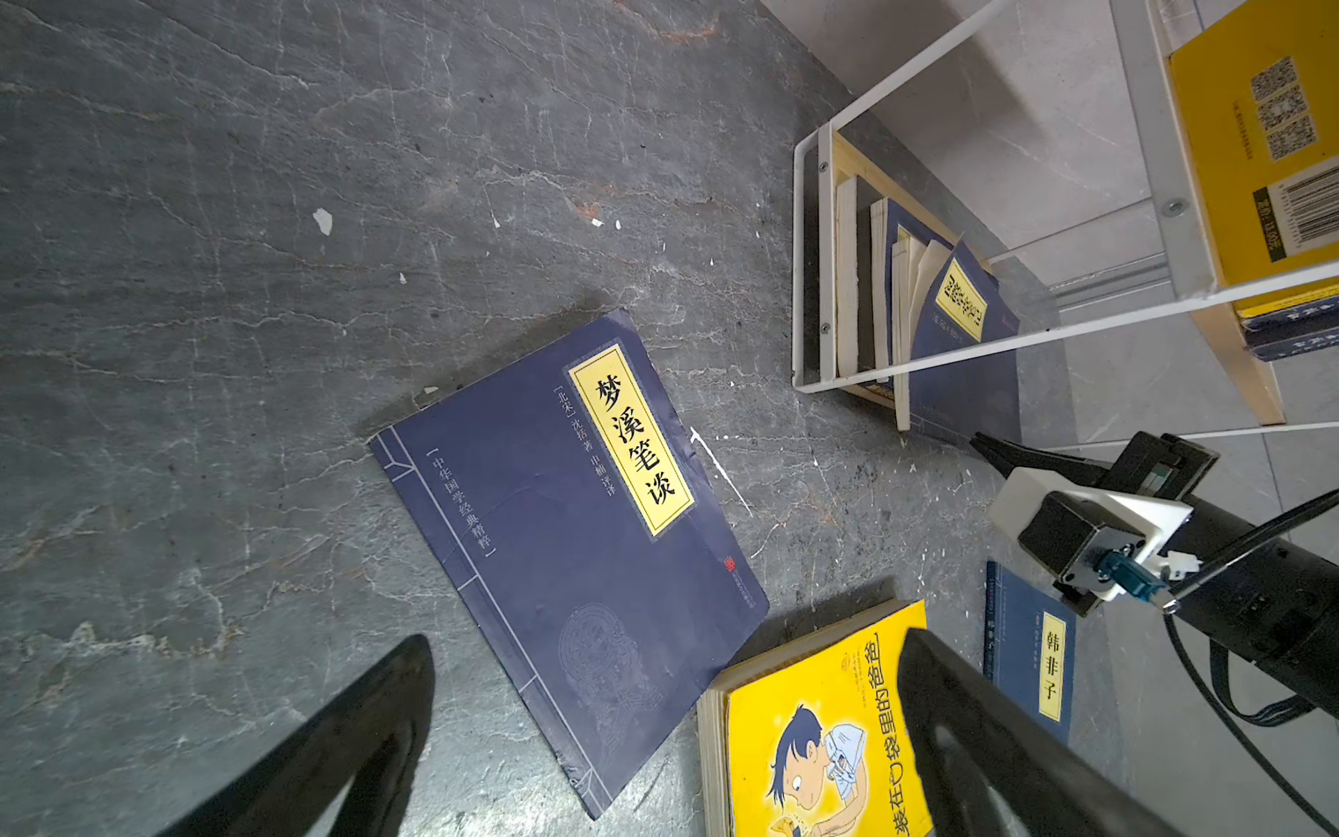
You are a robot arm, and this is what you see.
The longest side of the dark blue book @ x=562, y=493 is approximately 19 cm.
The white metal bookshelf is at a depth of 19 cm.
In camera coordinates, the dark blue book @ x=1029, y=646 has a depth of 47 cm.
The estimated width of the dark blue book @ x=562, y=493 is 13 cm.
